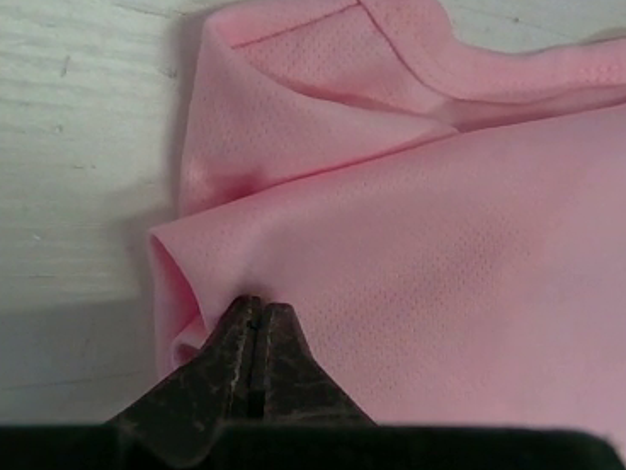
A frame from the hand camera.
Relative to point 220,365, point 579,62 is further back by 9.9 cm.
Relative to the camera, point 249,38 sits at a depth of 13.9 cm.
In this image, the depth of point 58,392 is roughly 13.6 cm.
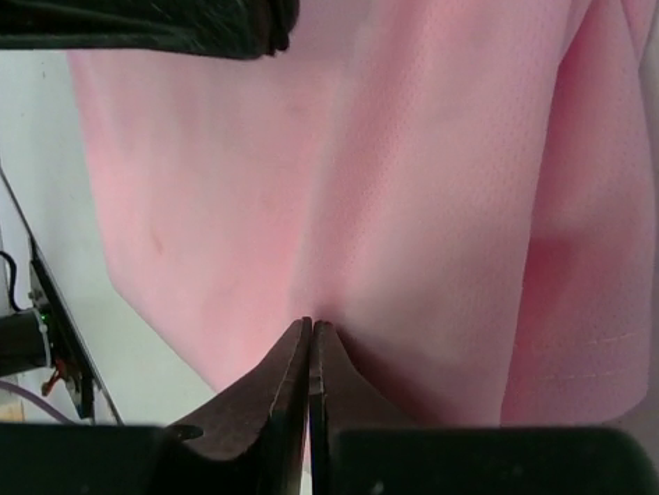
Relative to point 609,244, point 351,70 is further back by 3.0 cm.
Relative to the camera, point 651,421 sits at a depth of 10.9 cm.
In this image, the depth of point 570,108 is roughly 10.3 cm.
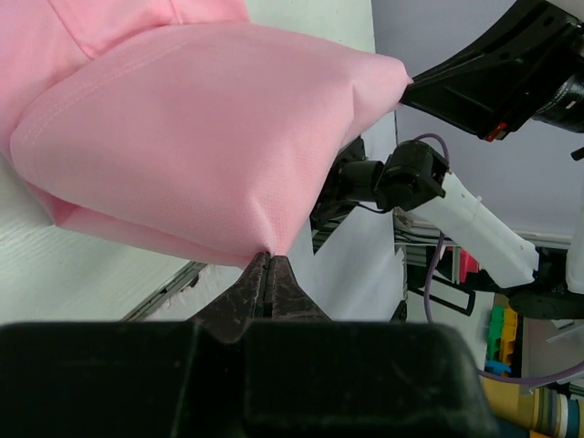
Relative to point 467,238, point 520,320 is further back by 208.0 cm.
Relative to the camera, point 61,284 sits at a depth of 22.7 cm.
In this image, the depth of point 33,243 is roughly 21.1 cm.
